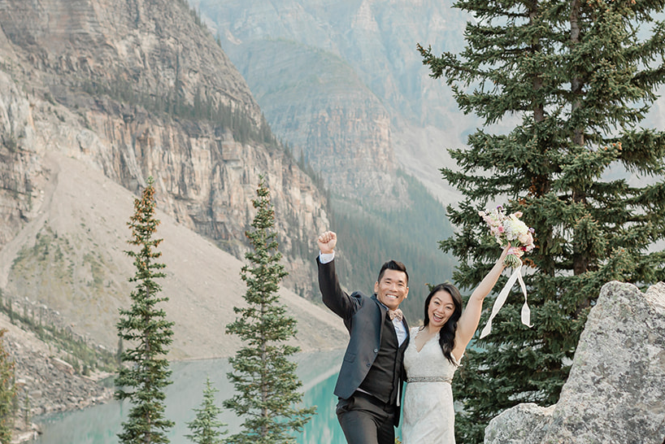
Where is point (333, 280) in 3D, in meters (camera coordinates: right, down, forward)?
(0.02, 0.59, 7.90)

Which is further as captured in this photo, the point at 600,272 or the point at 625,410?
the point at 600,272

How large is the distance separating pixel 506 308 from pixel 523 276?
2.62 feet

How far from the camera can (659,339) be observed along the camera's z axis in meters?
6.13

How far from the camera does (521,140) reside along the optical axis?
14.2m

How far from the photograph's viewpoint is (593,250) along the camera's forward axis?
13500 millimetres

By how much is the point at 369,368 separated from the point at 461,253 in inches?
333

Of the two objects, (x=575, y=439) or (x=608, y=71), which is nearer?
(x=575, y=439)

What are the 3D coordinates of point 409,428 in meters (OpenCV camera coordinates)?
(0.79, 2.10, 7.96)

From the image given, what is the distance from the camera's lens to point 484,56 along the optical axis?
15826mm

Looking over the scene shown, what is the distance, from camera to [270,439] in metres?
32.7

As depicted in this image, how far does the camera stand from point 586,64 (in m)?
13.9

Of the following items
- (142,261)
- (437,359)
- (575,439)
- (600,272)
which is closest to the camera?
(575,439)

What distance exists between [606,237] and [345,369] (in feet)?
25.9

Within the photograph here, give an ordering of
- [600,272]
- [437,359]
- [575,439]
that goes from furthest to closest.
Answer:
1. [600,272]
2. [437,359]
3. [575,439]

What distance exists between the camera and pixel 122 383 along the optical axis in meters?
32.1

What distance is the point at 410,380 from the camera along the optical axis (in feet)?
25.7

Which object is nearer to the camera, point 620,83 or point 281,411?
point 620,83

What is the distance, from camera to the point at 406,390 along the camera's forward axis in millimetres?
8008

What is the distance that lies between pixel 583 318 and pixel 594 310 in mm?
7243

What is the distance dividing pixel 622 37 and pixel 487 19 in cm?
266

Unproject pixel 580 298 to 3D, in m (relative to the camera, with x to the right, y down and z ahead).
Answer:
(4.35, 1.33, 13.37)

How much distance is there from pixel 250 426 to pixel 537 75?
2315 centimetres
